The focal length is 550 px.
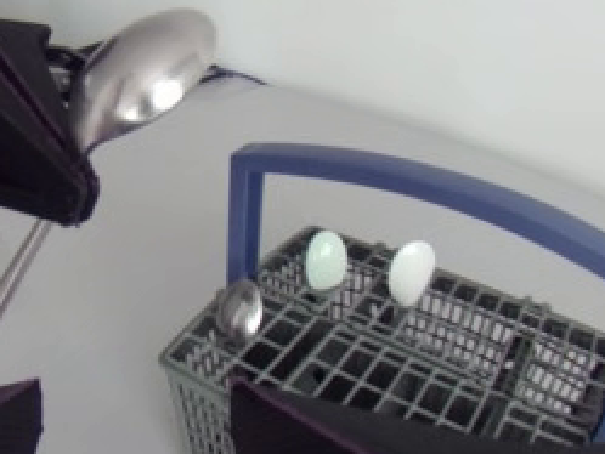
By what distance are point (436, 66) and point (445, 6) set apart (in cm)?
9.0

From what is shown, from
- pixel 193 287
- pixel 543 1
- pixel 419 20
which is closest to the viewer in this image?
pixel 193 287

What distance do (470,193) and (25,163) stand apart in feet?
0.52

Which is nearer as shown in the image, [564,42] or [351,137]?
[564,42]

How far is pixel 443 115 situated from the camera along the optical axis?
0.78 metres

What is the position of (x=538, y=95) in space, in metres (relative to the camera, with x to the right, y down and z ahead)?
(0.314, -0.165, 0.659)

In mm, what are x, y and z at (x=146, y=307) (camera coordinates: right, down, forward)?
(-138, 72, 478)

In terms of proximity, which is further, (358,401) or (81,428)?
(81,428)

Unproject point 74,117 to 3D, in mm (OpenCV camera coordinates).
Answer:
(-58, -29, 132)

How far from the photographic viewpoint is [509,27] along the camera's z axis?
25.36 inches

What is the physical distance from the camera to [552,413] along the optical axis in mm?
233

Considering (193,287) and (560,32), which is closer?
(193,287)

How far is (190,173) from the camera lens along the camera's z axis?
69.4cm

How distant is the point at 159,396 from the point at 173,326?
0.08 metres

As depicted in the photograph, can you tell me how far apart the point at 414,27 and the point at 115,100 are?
685mm

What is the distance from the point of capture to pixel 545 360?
0.27m

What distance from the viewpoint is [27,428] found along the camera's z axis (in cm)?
9.9

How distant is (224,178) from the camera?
2.231 feet

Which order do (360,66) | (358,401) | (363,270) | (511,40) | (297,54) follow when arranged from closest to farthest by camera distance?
(358,401)
(363,270)
(511,40)
(360,66)
(297,54)

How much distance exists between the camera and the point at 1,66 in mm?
132

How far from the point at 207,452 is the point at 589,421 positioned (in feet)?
0.68

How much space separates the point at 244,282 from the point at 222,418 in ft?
0.23

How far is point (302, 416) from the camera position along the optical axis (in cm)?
9.1
